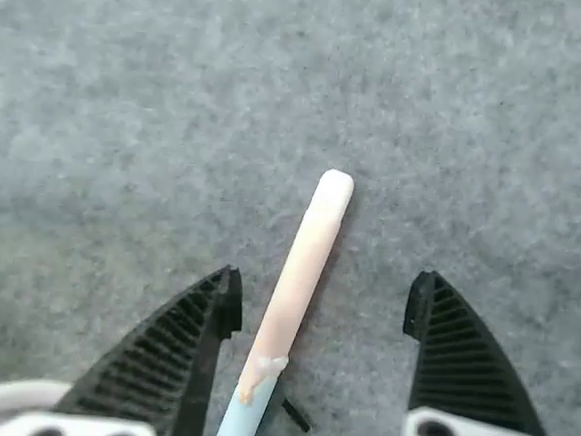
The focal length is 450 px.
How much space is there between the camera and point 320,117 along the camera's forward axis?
0.473 ft

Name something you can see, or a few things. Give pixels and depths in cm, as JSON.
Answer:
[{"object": "pink-and-blue pen", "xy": [300, 262], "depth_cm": 14.5}, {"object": "grey worktop", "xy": [461, 86], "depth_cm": 13.6}]

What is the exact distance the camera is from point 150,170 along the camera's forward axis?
156 mm

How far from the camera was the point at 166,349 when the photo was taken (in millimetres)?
99

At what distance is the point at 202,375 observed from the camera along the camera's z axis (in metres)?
0.099

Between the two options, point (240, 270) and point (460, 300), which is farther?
point (240, 270)

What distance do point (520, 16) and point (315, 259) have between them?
0.298 feet

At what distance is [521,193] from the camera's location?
135 mm

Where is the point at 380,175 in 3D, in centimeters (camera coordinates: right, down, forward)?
(2.8, -1.3, 14.2)

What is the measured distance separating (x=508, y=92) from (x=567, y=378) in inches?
3.33

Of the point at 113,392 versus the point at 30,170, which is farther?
the point at 30,170

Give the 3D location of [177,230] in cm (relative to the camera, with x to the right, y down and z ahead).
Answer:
(-3.9, 0.4, 15.6)

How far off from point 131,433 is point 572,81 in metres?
0.139

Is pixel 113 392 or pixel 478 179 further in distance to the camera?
pixel 478 179

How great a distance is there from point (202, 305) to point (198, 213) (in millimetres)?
44

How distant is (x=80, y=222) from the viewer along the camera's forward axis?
6.41 inches

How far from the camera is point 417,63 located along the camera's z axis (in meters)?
0.138

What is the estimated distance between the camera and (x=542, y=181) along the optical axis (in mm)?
134
